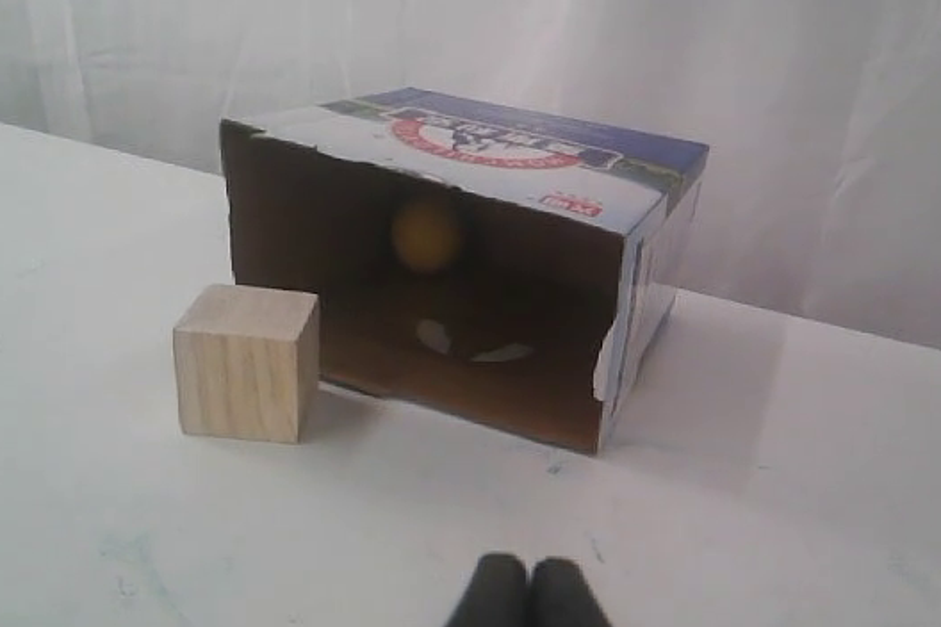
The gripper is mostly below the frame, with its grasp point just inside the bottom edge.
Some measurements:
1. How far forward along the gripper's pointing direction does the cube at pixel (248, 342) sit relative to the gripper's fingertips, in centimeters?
31.6 centimeters
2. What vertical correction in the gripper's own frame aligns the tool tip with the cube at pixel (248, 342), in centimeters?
5.8 centimeters down
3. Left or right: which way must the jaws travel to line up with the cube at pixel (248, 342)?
Left
